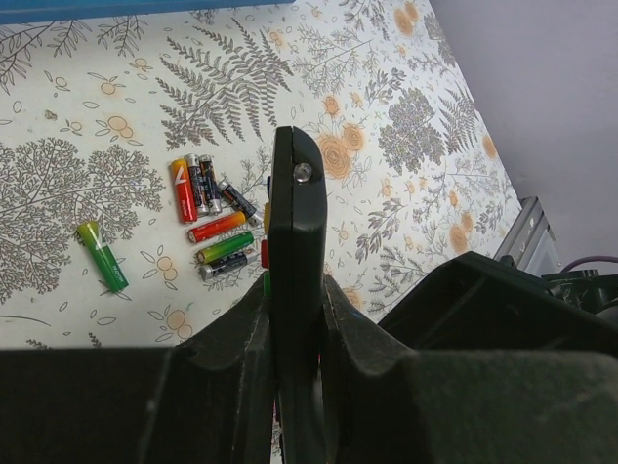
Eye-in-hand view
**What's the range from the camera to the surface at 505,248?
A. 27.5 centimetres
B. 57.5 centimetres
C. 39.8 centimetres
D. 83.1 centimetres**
B

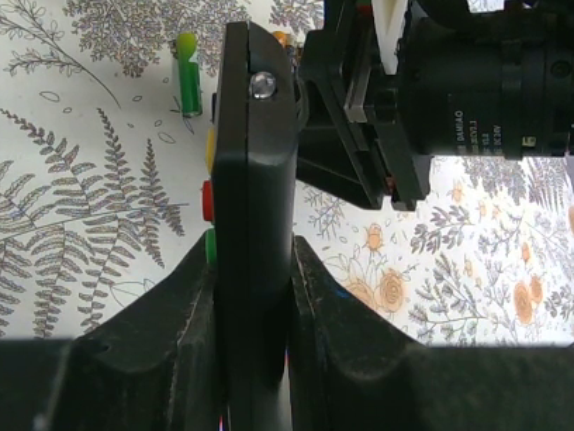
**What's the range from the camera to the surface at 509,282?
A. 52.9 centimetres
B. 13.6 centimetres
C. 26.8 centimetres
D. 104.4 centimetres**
A

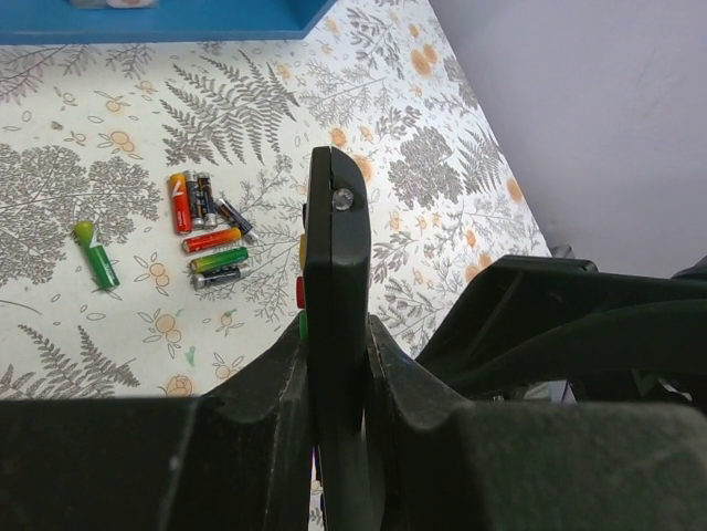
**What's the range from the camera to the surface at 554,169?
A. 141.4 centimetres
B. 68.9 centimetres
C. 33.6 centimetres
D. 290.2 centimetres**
B

